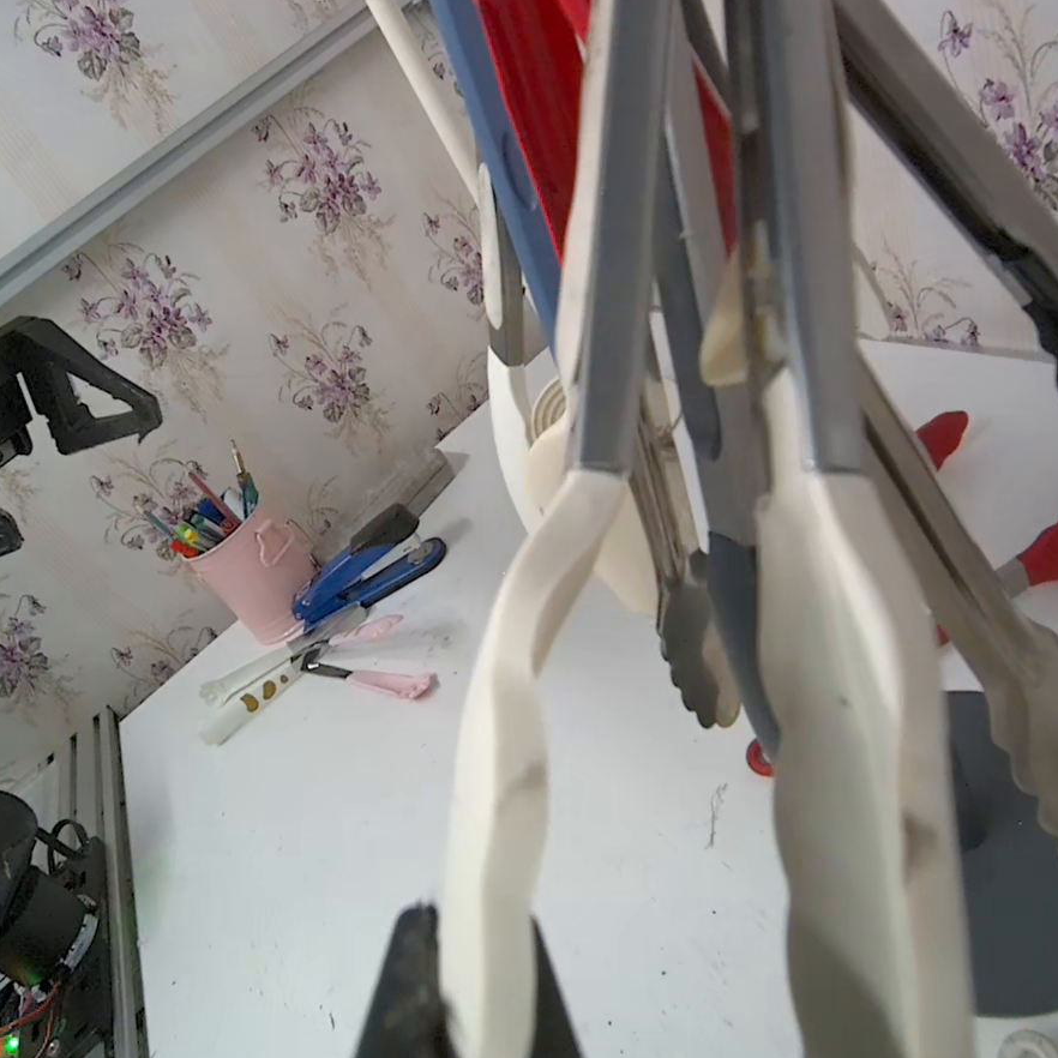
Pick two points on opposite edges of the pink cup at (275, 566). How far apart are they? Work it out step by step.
True span ~ 9.2 cm
Edge pixels: (230, 607), (305, 539)
Apparent span = sqrt((305 - 230)**2 + (607 - 539)**2) = 101 px
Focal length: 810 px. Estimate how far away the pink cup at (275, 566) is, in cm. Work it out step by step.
Distance = focal length * true span / apparent span = 810 * 9.2 / 101 = 73.8 cm
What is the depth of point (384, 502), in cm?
82.5
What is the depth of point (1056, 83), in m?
0.485
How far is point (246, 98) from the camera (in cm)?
79.4
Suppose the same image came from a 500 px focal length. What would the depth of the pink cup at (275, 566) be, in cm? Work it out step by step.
Distance = focal length * true span / apparent span = 500 * 9.2 / 101 = 45.5 cm
